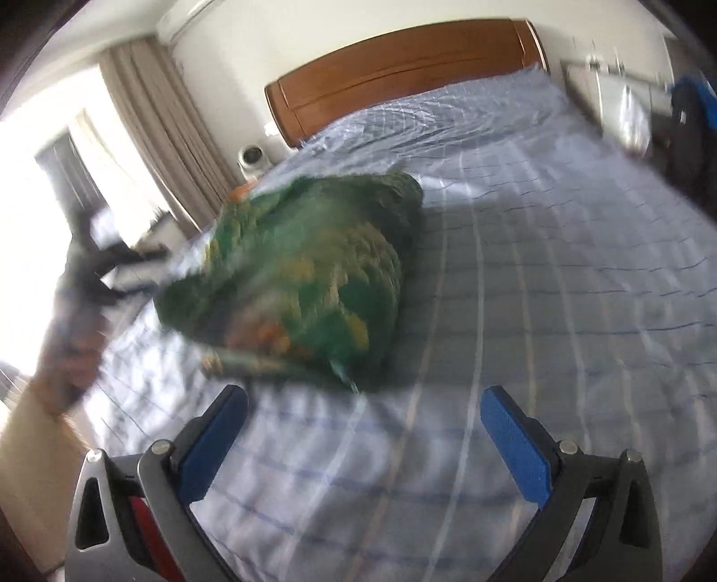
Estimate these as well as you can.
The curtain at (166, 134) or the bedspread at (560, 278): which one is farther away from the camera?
curtain
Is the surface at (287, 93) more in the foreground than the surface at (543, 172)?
No
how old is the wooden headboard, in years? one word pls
Unknown
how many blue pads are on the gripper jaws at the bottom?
There are two blue pads.
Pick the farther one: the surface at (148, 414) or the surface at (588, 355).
surface at (148, 414)
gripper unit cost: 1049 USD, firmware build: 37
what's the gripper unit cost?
The gripper unit cost is 1049 USD.
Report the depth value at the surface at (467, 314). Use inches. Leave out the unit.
10.1
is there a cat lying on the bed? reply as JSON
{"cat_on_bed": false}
